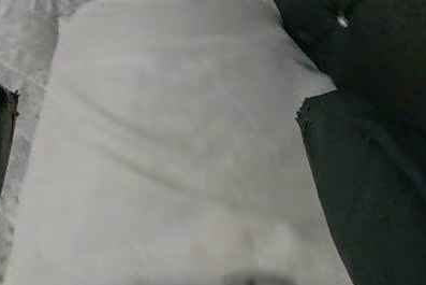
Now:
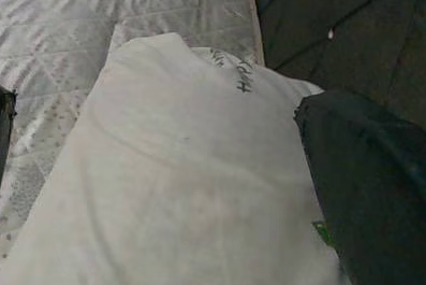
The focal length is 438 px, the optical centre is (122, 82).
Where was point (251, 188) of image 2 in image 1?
[231, 46]
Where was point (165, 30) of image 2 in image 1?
hidden
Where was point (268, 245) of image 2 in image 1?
[264, 76]
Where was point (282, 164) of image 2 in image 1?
[251, 30]
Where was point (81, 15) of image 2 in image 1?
[22, 16]
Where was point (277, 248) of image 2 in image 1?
[272, 77]
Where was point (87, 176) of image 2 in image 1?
[77, 90]
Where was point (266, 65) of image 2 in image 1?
hidden
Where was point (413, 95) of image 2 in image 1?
out of view
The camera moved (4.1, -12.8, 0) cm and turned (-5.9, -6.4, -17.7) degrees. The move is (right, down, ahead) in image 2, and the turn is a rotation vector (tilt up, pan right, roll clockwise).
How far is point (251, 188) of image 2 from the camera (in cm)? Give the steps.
Same point in image 1: (231, 46)
Lens distortion: small
Without the rotation = (231, 46) rotated by (5.9, 6.4, 17.7) degrees = (299, 43)
Disparity in y = 43 - 188 = -145 px
Pixels from centre = 43 - 82 = -39 px
Depth = (focal length * move down - pixels from centre * move ahead) / disparity = (438 * (-12.8) - (-39) * 0) / (-145) = (-5606.4 - 0) / (-145) = -5606.4 / (-145) = 38.7 cm
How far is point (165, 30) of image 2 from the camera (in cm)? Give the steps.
Same point in image 1: hidden, so can't triangulate
Estimated depth ≈ 90.6 cm
